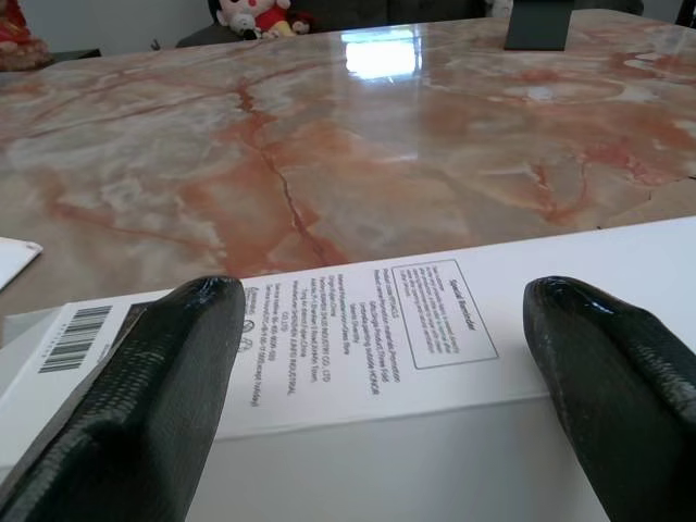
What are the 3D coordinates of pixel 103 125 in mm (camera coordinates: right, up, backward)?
(-225, 121, -402)

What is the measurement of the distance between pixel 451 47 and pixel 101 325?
1.680 ft

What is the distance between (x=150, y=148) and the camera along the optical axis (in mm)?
343

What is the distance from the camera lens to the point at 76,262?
0.224 m

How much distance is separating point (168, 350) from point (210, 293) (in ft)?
0.072

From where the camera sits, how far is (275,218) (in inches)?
9.45

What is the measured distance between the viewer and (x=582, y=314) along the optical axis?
7.8 cm

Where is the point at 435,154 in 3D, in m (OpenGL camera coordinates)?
(0.054, 0.067, -0.286)

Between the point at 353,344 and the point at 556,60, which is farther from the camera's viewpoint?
the point at 556,60

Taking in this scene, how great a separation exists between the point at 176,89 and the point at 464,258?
45.0 cm

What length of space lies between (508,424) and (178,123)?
37.8 cm

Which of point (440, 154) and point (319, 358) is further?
point (440, 154)

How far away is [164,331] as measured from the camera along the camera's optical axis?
0.071 metres

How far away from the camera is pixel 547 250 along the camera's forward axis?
0.439ft

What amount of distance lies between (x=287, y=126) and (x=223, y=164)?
7.3 centimetres

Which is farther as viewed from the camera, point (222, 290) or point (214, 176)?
point (214, 176)

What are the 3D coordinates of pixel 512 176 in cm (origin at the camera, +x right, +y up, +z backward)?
(9.2, 4.7, -25.3)

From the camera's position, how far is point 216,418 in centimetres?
8.6

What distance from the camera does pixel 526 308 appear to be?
3.91 inches

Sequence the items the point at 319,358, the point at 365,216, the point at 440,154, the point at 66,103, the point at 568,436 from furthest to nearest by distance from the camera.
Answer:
the point at 66,103
the point at 440,154
the point at 365,216
the point at 319,358
the point at 568,436

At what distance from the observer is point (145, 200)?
0.272m

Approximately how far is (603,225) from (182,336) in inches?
7.86

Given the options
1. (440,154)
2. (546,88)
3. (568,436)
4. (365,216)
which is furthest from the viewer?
(546,88)
